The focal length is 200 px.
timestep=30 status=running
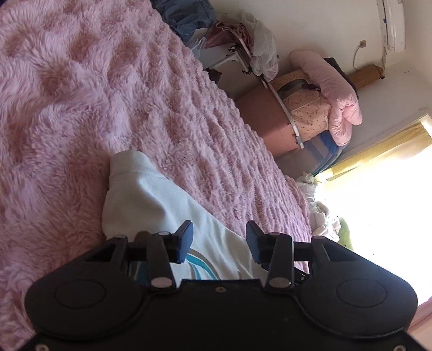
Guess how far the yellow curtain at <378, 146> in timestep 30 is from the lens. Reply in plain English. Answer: From the lens, the yellow curtain at <378, 146> in timestep 30 is about 1431 mm away.
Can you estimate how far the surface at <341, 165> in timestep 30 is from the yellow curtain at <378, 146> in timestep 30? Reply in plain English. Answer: The distance from the yellow curtain at <378, 146> in timestep 30 to the surface at <341, 165> in timestep 30 is 444 mm.
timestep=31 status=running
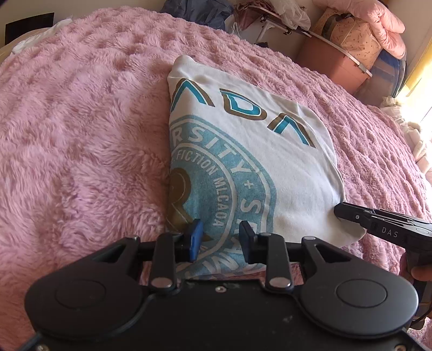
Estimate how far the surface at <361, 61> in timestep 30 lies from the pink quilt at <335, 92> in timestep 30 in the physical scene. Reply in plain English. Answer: Measured in 3D, the distance from the pink quilt at <335, 92> in timestep 30 to the surface at <361, 61> in timestep 30 is 1064 mm.
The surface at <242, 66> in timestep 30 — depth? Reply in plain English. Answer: In camera coordinates, the surface at <242, 66> in timestep 30 has a depth of 1454 mm.
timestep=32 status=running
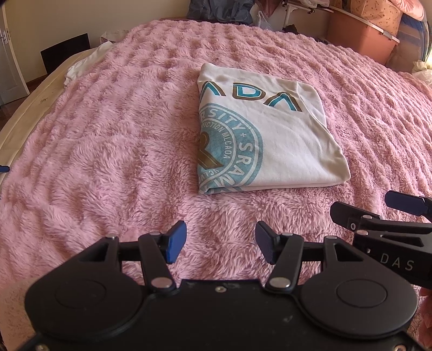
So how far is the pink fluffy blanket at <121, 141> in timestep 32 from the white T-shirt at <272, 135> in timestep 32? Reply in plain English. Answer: The real-world distance between the pink fluffy blanket at <121, 141> in timestep 32 and the white T-shirt at <272, 135> in timestep 32 is approximately 234 mm.
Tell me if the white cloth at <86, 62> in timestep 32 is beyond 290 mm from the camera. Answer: yes
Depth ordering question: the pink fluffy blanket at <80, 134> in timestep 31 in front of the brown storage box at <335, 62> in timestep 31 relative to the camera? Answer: yes
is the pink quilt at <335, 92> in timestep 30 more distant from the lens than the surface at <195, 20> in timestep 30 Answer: yes
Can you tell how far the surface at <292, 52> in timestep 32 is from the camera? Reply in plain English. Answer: The camera is separated from the surface at <292, 52> in timestep 32 by 549 mm.
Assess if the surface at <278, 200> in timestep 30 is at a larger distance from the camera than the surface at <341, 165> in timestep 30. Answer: no
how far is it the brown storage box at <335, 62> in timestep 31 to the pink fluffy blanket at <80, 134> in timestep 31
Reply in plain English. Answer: The direct distance between the brown storage box at <335, 62> in timestep 31 and the pink fluffy blanket at <80, 134> in timestep 31 works out to 1595 mm.
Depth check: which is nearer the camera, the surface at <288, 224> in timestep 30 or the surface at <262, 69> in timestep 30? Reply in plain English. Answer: Between the surface at <288, 224> in timestep 30 and the surface at <262, 69> in timestep 30, the one closer to the camera is the surface at <288, 224> in timestep 30.
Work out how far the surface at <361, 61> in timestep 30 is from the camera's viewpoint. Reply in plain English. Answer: The z-distance from the camera to the surface at <361, 61> in timestep 30 is 1549 mm.
